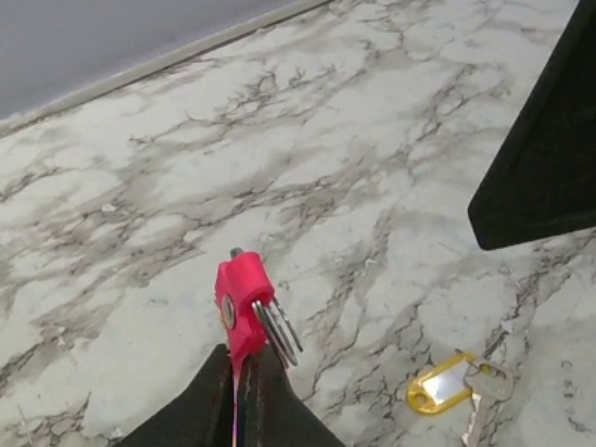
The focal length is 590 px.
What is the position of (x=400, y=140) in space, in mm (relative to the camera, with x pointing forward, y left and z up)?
(468, -79, 63)

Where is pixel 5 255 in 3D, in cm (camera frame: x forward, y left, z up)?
(39.3, 20.2, -2.2)

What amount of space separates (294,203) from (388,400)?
165 mm

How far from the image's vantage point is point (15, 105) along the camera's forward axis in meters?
0.535

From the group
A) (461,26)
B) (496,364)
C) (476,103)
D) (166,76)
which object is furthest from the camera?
(461,26)

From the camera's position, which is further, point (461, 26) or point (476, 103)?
point (461, 26)

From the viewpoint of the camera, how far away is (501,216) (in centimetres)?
14.3

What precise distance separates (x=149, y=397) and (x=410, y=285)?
0.168 meters

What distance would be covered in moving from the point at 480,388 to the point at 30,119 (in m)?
0.436

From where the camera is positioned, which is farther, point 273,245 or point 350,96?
point 350,96

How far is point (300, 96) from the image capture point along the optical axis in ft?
1.705

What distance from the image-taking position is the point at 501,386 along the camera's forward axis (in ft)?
1.004

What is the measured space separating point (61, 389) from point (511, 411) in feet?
0.797

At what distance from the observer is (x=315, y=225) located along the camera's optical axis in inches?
15.83

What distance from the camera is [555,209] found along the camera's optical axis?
13.5cm

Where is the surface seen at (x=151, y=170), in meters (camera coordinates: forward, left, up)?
(0.453, 0.114, 0.040)

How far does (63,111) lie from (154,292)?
252mm

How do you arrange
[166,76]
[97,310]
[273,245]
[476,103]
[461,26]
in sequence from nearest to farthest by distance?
[97,310]
[273,245]
[476,103]
[166,76]
[461,26]

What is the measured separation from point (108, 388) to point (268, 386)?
0.237 m

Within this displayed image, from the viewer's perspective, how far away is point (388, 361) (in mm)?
321

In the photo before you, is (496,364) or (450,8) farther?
(450,8)

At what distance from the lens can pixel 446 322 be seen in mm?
339

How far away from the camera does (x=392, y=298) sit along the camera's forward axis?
0.353 metres
